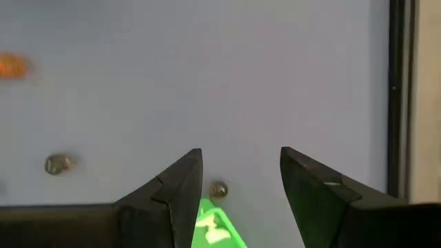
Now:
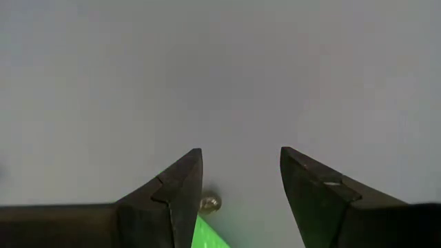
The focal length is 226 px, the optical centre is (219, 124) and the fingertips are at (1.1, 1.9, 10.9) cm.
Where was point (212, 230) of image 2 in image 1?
[221, 210]
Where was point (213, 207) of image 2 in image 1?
[221, 193]
